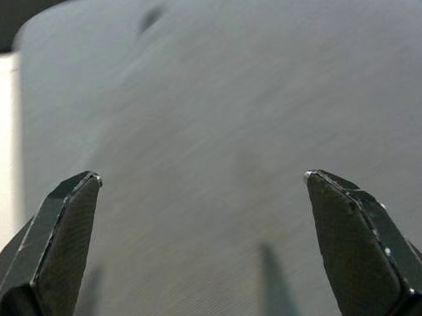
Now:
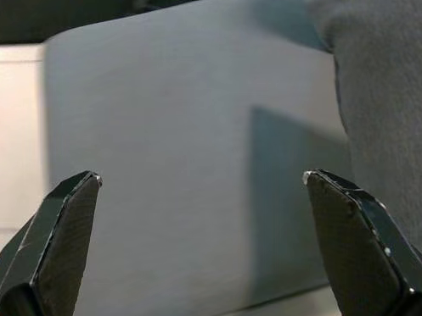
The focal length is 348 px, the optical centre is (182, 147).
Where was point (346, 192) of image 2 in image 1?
on the gripper
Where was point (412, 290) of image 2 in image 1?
on the gripper
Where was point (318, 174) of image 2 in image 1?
on the gripper
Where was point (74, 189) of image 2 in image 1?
on the gripper
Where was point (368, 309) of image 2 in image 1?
on the gripper
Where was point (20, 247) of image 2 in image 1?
on the gripper
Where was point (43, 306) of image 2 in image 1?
on the gripper
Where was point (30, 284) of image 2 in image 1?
on the gripper
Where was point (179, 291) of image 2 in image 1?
out of view
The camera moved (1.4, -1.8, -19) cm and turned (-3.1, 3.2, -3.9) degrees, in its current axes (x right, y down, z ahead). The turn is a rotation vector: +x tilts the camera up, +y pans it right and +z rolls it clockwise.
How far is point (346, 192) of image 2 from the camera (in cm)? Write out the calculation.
Match in image 1: it moves with the camera, so can't triangulate
Depth by eye ≈ 9.0 cm
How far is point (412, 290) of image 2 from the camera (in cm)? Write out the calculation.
Match in image 1: it moves with the camera, so can't triangulate
Depth by eye ≈ 6.5 cm
